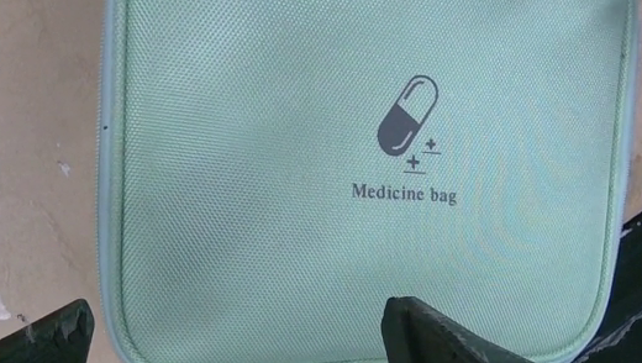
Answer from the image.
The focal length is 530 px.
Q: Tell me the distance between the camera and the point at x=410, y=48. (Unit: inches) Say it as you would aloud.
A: nine inches
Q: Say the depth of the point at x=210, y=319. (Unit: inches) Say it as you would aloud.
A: eight inches
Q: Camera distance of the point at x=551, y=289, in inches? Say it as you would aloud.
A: eleven inches
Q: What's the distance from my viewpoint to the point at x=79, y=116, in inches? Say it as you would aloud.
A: eleven inches
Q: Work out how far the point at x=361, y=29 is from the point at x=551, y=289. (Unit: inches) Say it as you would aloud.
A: six inches
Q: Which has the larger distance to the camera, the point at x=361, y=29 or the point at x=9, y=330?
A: the point at x=9, y=330
